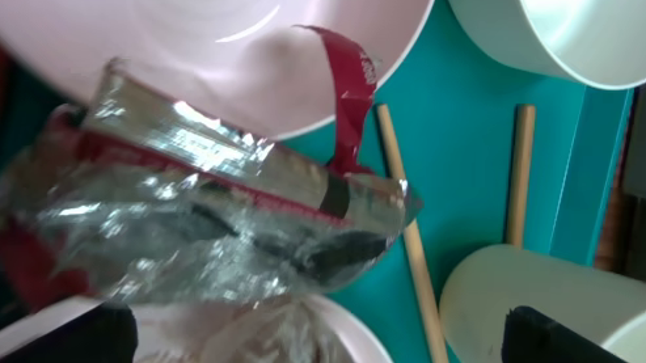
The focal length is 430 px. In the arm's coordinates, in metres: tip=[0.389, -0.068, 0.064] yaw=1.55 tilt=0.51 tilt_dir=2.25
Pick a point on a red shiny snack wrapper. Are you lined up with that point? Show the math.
Red shiny snack wrapper: pixel (203, 212)
Going straight down, the gripper lands at: (292, 294)
Offset right in the picture ≈ -0.024 m
Offset up in the picture ≈ 0.026 m
Picture right, in the arm's axes = (cos(yaw), sin(yaw)) = (cos(1.55), sin(1.55)) = (0.021, 1.000)
Picture up, in the arm's axes = (-sin(yaw), cos(yaw)) = (-1.000, 0.021)
Move = offset right · picture right + offset up · picture up = -0.024 · (0.021, 1.000) + 0.026 · (-1.000, 0.021) = (-0.027, -0.023) m
New position = tip + move = (0.389, -0.068) + (-0.027, -0.023) = (0.362, -0.091) m
Length of the move = √((-0.027)² + (-0.023)²) = 0.035 m
Lined up (within 0.02 m)? 0.035 ≥ 0.02, so no
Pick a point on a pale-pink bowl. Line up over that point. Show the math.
Pale-pink bowl: pixel (203, 15)
Going straight down, the gripper lands at: (292, 294)
Offset right in the picture ≈ -0.015 m
Offset up in the picture ≈ 0.077 m
Picture right, in the arm's axes = (cos(yaw), sin(yaw)) = (cos(1.55), sin(1.55)) = (0.021, 1.000)
Picture up, in the arm's axes = (-sin(yaw), cos(yaw)) = (-1.000, 0.021)
Move = offset right · picture right + offset up · picture up = -0.015 · (0.021, 1.000) + 0.077 · (-1.000, 0.021) = (-0.077, -0.013) m
New position = tip + move = (0.389, -0.068) + (-0.077, -0.013) = (0.312, -0.081) m
Length of the move = √((-0.077)² + (-0.013)²) = 0.078 m
Lined up before moving (within 0.02 m)? 0.078 ≥ 0.02, so no
